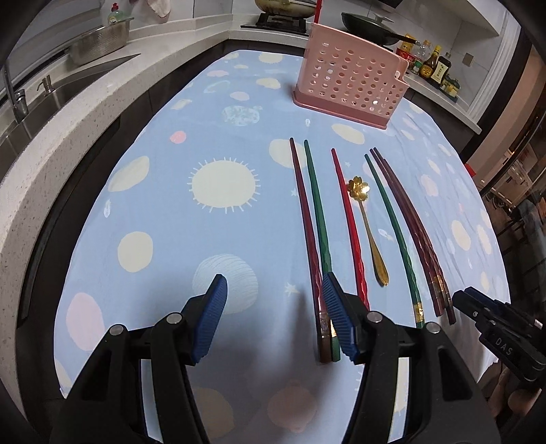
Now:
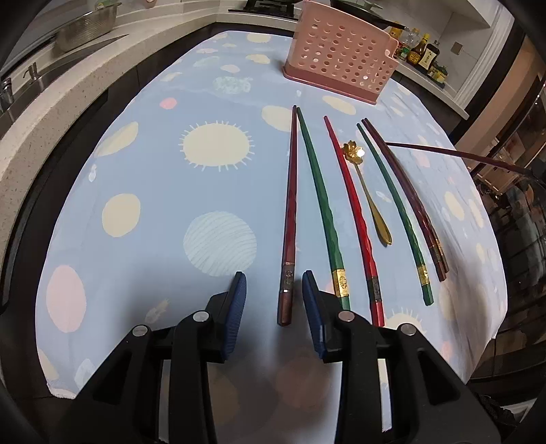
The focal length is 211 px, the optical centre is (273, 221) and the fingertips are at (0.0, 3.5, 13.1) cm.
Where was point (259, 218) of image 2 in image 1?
[262, 262]
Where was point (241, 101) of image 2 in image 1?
[249, 135]
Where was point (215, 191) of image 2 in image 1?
[221, 233]
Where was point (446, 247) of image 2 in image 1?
[448, 281]
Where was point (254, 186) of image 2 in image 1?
[259, 230]
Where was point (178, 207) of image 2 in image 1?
[188, 248]
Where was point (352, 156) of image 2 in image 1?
[357, 194]
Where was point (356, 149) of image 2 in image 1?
[361, 185]
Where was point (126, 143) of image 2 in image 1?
[137, 180]
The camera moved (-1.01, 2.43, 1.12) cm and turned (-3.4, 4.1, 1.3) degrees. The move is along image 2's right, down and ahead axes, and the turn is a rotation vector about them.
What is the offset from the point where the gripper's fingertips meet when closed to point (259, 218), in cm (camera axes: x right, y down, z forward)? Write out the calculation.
In image 1: (262, 262)
Lens distortion: small
Without the rotation = (262, 262) rotated by (3.4, -4.1, -1.3) degrees = (248, 250)
Parallax in y = 250 - 218 = 32 px
Pixels from centre = 250 - 221 = 29 px
Depth = (focal length * move down - pixels from centre * move ahead) / parallax = (211 * 2.43 - 29 * 1.12) / 32 = (512.73 - 32.48) / 32 = 480.25 / 32 = 15.0 cm
Right of the camera = (x - centre x) * depth / focal length = (259 - 273) * 15.0 / 211 = -1.0 cm
Down from the camera = (y - centre y) * depth / focal length = (218 - 221) * 15.0 / 211 = -0.2 cm
From the fingertips = (right, down, depth) - fingertips = (-1.0, -0.2, 15.0) - (0.0, 3.5, 13.1) = (-1.0, -3.7, 1.9) cm
Between the fingers? no
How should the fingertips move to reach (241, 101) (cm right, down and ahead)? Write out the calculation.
In image 1: (249, 135)
Lens distortion: too large to triangulate
Depth by eye: about 21.6 cm
Right of the camera: about -3.8 cm
Down from the camera: about -14.1 cm
From the fingertips = (right, down, depth) - fingertips = (-3.8, -14.1, 21.6) - (0.0, 3.5, 13.1) = (-3.8, -17.6, 8.5) cm
Between the fingers? no
